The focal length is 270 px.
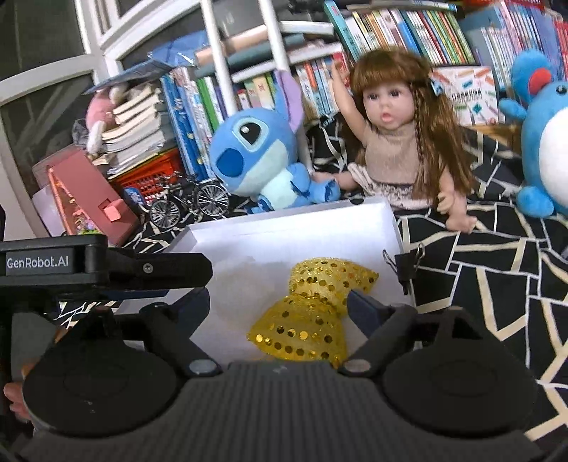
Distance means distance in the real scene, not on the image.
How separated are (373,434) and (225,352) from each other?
0.670 ft

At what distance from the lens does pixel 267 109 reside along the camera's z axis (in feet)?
1.19

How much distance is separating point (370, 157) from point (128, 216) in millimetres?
536

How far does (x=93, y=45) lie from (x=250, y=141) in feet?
2.74

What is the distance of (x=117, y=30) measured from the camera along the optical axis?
21.51 inches

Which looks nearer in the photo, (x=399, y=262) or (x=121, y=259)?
(x=121, y=259)

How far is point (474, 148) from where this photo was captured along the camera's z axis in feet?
1.06

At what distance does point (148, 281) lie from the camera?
0.12m

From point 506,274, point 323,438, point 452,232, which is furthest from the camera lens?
point 452,232

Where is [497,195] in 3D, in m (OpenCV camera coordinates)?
(0.312, -0.045, 0.286)

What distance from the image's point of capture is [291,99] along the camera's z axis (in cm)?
36.7

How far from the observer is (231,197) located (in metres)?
0.50

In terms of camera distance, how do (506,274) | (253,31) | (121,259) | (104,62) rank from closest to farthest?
(121,259), (506,274), (253,31), (104,62)

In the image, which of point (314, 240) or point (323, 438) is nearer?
point (323, 438)

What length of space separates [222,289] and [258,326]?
0.364ft

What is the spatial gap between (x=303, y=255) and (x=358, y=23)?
40.6cm

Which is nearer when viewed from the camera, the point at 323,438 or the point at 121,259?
the point at 323,438

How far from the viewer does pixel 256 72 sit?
0.41 meters

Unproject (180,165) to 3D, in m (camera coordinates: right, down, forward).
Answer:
(-0.213, -0.132, 0.524)

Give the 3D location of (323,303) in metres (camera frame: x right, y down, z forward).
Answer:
(0.035, 0.061, 0.205)

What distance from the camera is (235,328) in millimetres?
239

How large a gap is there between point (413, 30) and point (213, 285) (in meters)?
0.52

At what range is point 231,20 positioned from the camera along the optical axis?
553 mm
